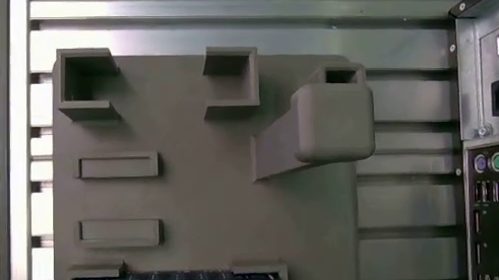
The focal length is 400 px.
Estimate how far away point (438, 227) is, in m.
0.301
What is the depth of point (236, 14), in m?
0.299
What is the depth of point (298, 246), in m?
0.289
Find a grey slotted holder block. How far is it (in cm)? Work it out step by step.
Position in the image: (159, 196)
Endpoints: (54, 202), (355, 199)
Span in pixels = √((355 - 54)² + (202 - 199)²) = 301 px
True span ≈ 21.6 cm
Distance from the camera = focal length · true span / span in pixels = 400 · 21.6 / 301 = 28.7 cm
